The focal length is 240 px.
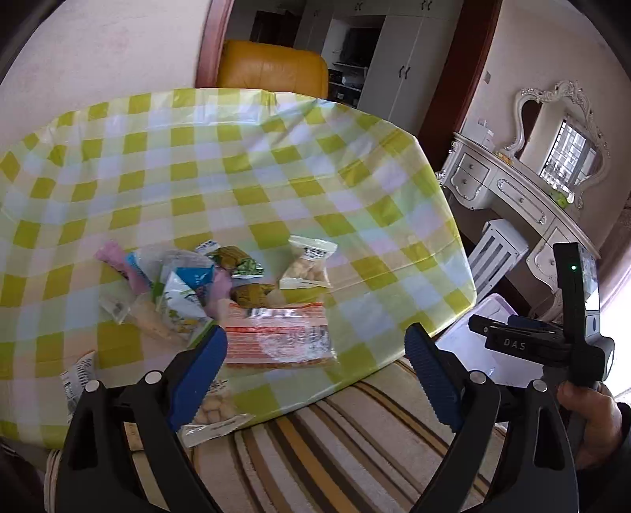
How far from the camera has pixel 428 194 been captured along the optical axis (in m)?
0.41

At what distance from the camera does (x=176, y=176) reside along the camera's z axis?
1.290ft

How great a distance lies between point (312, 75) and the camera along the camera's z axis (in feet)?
3.89

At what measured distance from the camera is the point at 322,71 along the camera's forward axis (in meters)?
1.24

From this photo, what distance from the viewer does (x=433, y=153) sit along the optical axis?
1.42 meters

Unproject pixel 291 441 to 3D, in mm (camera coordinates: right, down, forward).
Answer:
(-19, 138, 150)

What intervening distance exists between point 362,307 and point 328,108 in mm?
545

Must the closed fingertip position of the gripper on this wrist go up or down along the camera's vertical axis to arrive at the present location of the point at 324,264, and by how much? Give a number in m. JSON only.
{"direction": "up", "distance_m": 0.033}

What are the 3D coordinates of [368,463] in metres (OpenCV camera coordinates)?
(0.037, 0.142, 0.125)

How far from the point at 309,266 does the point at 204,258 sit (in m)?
0.13

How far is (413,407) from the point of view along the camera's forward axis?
0.579 ft

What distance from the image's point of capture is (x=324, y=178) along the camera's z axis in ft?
1.58

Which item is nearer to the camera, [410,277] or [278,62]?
[410,277]

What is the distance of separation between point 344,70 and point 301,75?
5.889 feet

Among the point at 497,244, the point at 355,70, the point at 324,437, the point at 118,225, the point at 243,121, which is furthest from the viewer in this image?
the point at 355,70

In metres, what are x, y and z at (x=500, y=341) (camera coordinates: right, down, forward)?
(0.157, 0.068, 0.155)

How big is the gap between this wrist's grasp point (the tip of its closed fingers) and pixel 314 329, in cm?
6.7

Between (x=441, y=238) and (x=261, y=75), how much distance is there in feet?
4.29

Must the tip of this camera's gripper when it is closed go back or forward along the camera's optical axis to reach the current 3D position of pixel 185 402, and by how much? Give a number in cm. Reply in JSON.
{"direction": "back", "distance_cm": 6.6}

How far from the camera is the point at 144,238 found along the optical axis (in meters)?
0.28

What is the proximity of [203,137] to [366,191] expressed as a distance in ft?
1.26

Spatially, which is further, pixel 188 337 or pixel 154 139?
pixel 154 139

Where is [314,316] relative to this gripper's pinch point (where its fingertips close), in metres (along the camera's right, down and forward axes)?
(-0.001, 0.010, 0.071)

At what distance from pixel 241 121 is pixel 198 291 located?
491mm

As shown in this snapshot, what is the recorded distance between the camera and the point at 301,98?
0.55 metres

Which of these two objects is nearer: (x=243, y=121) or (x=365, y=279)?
(x=365, y=279)

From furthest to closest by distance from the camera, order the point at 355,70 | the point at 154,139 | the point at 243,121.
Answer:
the point at 355,70
the point at 243,121
the point at 154,139
